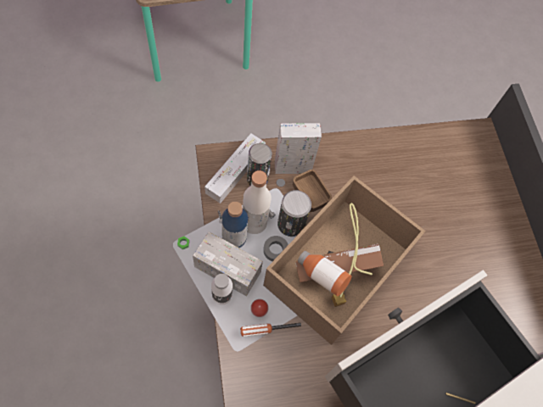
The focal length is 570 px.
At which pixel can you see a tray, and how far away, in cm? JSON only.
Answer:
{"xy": [313, 189], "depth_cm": 140.5}

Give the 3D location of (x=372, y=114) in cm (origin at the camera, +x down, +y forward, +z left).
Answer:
(-37.6, 242.3, -43.0)

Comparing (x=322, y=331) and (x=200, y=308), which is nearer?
(x=322, y=331)

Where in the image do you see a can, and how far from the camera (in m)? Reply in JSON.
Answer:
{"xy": [293, 213], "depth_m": 1.242}

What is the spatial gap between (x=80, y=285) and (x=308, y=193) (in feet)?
3.411

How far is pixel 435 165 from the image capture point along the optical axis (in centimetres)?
146.2

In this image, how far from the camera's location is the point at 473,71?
8.400ft

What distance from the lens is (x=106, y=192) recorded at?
85.98 inches

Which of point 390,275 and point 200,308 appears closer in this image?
point 390,275

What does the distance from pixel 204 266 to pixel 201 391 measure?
2.674 ft

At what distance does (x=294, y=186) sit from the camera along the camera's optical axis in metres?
1.395

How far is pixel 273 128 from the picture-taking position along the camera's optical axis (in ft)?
7.742

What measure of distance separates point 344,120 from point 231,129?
1.570 ft

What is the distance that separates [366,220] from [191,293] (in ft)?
2.900

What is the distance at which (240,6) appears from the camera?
2.628 meters

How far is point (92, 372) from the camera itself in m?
1.903

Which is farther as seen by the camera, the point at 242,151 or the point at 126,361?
the point at 126,361

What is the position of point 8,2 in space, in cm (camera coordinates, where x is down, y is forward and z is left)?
(-89.2, 254.2, 116.7)

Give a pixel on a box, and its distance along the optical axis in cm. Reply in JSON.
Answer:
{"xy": [297, 147], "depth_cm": 130.9}

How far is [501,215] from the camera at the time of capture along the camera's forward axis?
141.3cm
